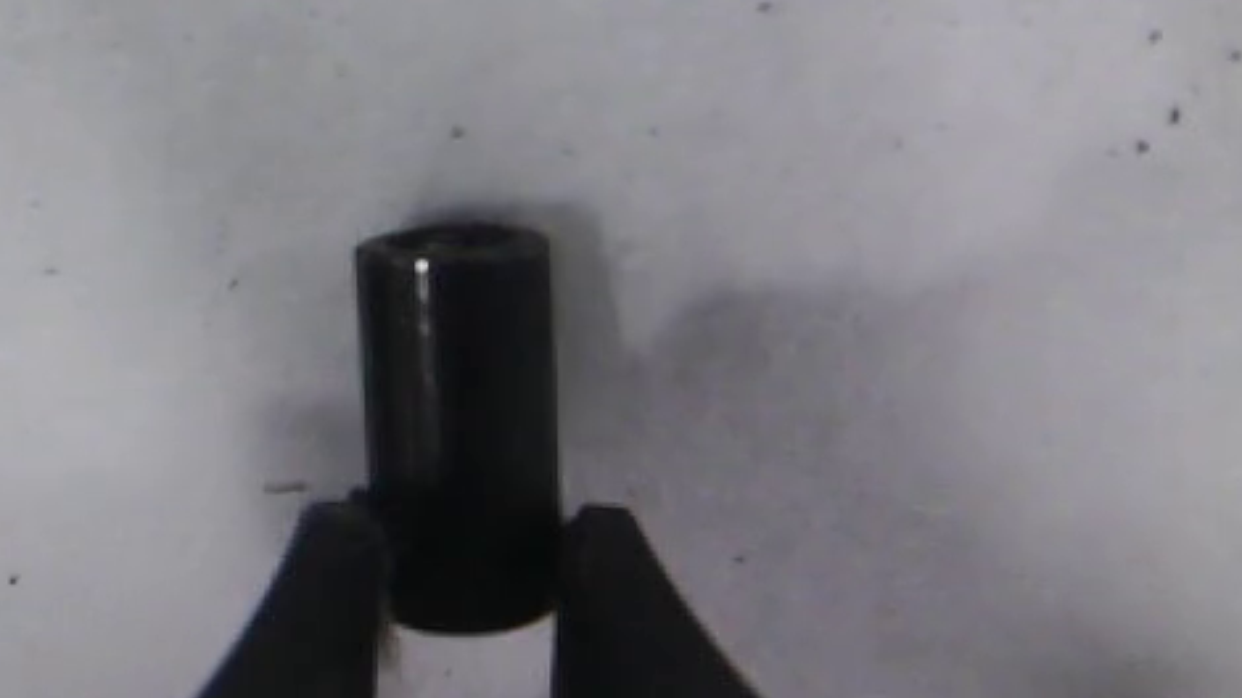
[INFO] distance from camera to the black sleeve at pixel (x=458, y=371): 11 cm
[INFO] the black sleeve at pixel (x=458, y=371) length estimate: 4 cm
